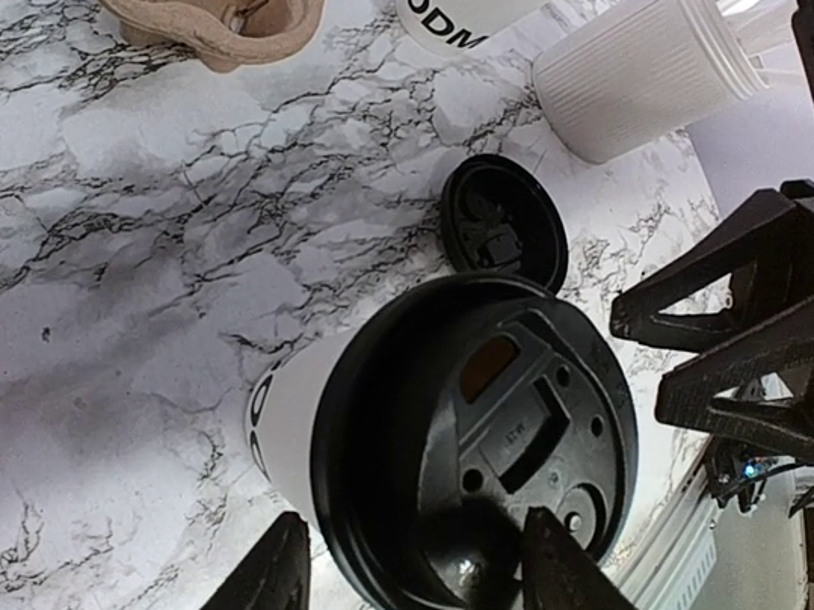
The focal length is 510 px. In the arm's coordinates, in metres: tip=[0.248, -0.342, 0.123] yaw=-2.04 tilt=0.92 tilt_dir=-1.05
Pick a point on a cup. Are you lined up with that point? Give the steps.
Cup: pixel (416, 431)
Spot straight below the gripper: (414, 533)
Offset right in the image ≈ -0.006 m
Offset up in the image ≈ 0.021 m
Image right, in the arm's axes = (cos(yaw), sin(yaw)) = (cos(-2.04), sin(-2.04)) = (-0.452, -0.892)
Image up, in the arm's axes = (-sin(yaw), cos(yaw)) = (0.892, -0.452)
Move = offset right × image right + offset up × image up = -0.006 × (-0.452, -0.892) + 0.021 × (0.892, -0.452) = (0.021, -0.004) m
Goal = tip + move = (0.248, -0.342) + (0.021, -0.004) = (0.269, -0.346) m
Length of the move = √(0.021² + (-0.004)²) = 0.021 m
Lined up (within 0.02 m)? 0.021 ≥ 0.02, so no
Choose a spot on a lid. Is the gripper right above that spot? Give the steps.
Lid: pixel (502, 227)
Spot straight below the gripper: (414, 533)
Offset right in the image ≈ 0.145 m
Offset up in the image ≈ 0.134 m
Image right, in the arm's axes = (cos(yaw), sin(yaw)) = (cos(-2.04), sin(-2.04)) = (-0.452, -0.892)
Image up, in the arm's axes = (-sin(yaw), cos(yaw)) = (0.892, -0.452)
Move = offset right × image right + offset up × image up = 0.145 × (-0.452, -0.892) + 0.134 × (0.892, -0.452) = (0.054, -0.190) m
Goal = tip + move = (0.248, -0.342) + (0.054, -0.190) = (0.302, -0.532) m
Length of the move = √(0.054² + (-0.190)²) = 0.198 m
Lined up (within 0.02 m)? 0.198 ≥ 0.02, so no
